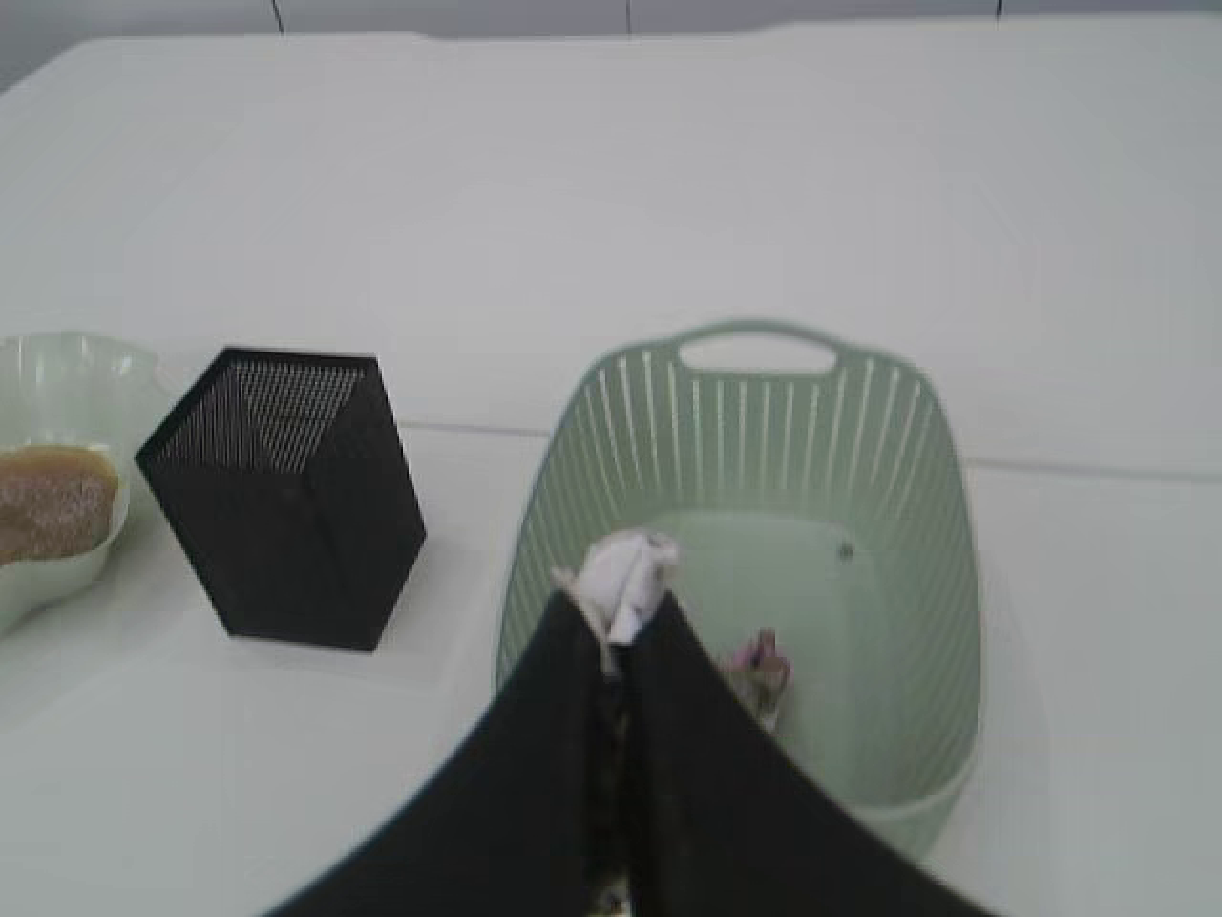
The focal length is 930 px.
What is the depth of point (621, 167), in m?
0.74
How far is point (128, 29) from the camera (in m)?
1.12
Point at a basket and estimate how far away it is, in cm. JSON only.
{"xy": [808, 488], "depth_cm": 44.4}
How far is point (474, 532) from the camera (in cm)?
46.9
